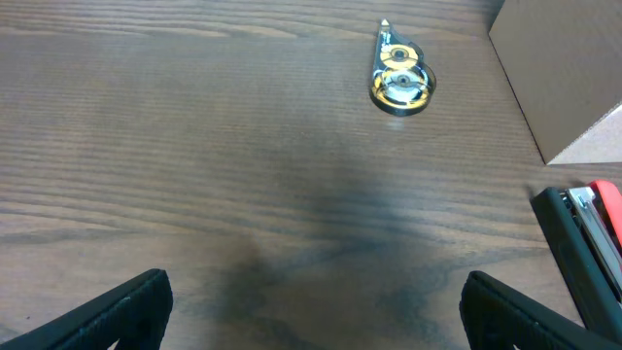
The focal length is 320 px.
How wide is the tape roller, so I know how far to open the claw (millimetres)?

44 mm

